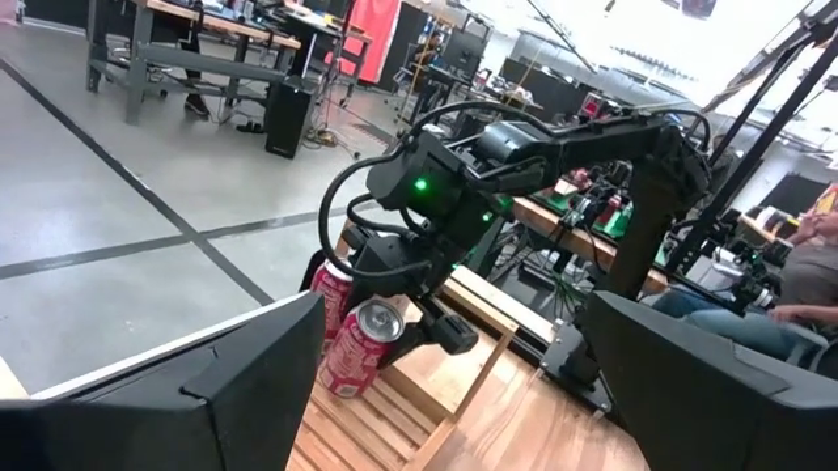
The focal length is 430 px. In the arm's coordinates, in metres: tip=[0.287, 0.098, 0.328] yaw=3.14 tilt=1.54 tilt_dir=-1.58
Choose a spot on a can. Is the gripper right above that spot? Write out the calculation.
Can: pixel (359, 346)
Spot straight below the gripper: below the image
Error right in the image ≈ 0.014 m
Error up in the image ≈ 0.298 m
Image right, in the arm's axes = (cos(yaw), sin(yaw)) = (cos(3.14), sin(3.14)) = (-1.000, 0.002)
Image up, in the arm's axes = (-sin(yaw), cos(yaw)) = (-0.002, -1.000)
Move = error right · image right + error up · image up = 0.014 · (-1.000, 0.002) + 0.298 · (-0.002, -1.000) = (-0.015, -0.298) m
New position = tip + move = (0.287, 0.098) + (-0.015, -0.298) = (0.272, -0.200) m
Distance to move = √((-0.015)² + (-0.298)²) = 0.298 m
Lined up (within 0.02 m)? 0.298 ≥ 0.02, so no
